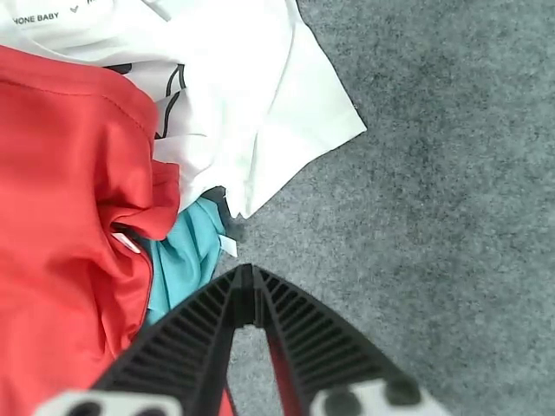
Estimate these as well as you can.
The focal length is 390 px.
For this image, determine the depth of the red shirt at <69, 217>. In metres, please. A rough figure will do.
0.18
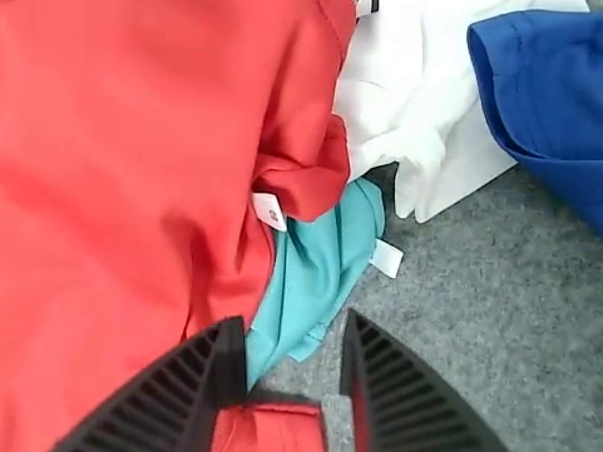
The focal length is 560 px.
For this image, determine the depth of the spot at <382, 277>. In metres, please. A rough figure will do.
0.24
